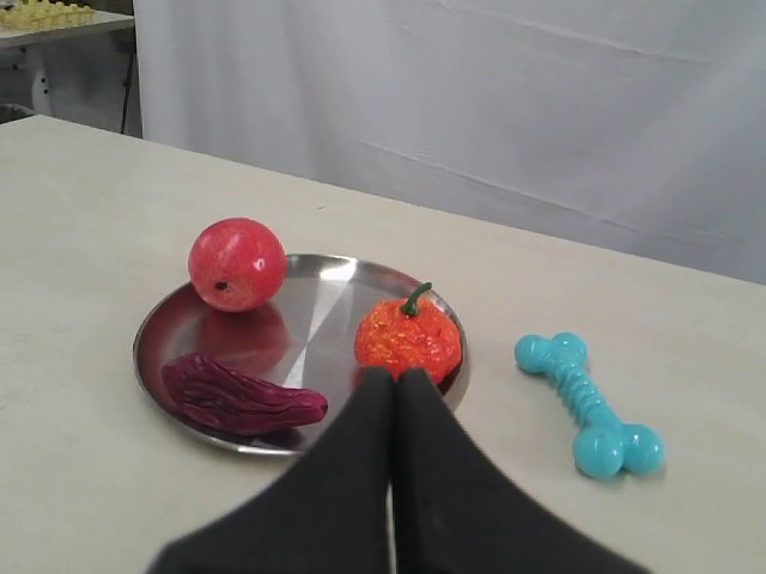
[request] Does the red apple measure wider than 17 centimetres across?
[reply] Nope.
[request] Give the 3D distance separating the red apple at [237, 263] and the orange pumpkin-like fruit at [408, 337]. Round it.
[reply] Looks like 16 centimetres.
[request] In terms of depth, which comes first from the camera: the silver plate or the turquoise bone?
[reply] Closer: the turquoise bone
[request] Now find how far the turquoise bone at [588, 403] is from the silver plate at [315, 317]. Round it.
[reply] Around 24 centimetres, point to point.
